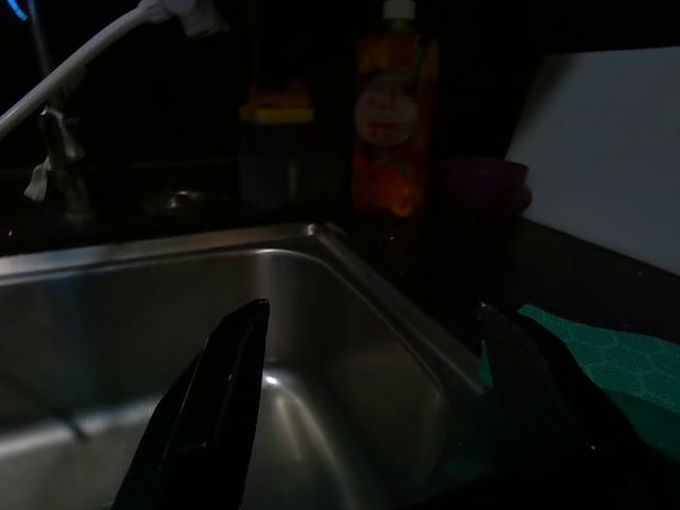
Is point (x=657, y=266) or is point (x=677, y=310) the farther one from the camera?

Point (x=657, y=266).

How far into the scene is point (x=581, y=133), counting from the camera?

About 46.8 cm.

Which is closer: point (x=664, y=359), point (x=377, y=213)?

Point (x=664, y=359).

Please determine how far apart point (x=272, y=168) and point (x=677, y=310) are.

About 40.6 cm.

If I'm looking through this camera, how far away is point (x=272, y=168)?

About 49.9 cm.

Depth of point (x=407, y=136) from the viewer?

About 45.7 cm.

